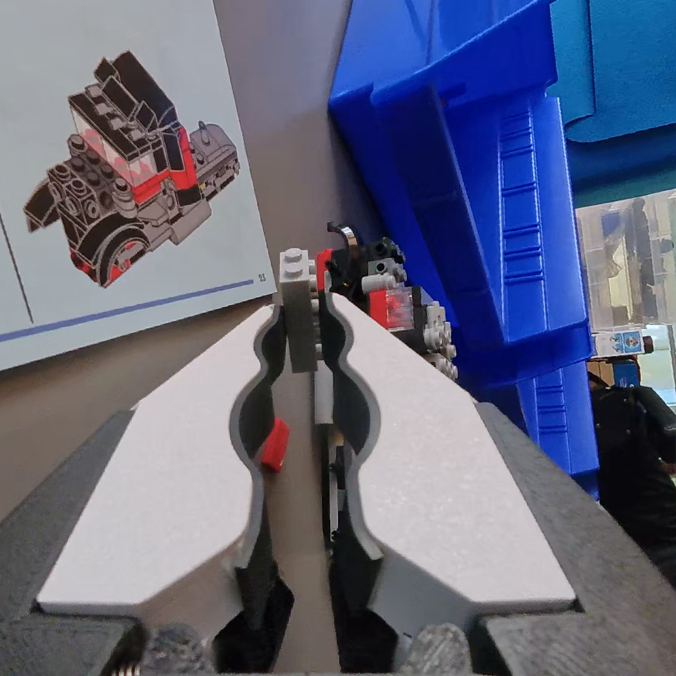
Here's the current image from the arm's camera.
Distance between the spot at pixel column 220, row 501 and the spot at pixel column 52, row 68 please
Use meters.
Roughly 0.096 m.
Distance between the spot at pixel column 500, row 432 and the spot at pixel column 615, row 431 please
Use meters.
Roughly 0.656 m.
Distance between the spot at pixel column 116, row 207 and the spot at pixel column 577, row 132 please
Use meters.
Roughly 0.562 m.
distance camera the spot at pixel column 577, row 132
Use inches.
22.2 in, roughly.
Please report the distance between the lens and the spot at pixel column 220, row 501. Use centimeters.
About 7.5 cm from the camera.
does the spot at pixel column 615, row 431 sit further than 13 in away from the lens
Yes.
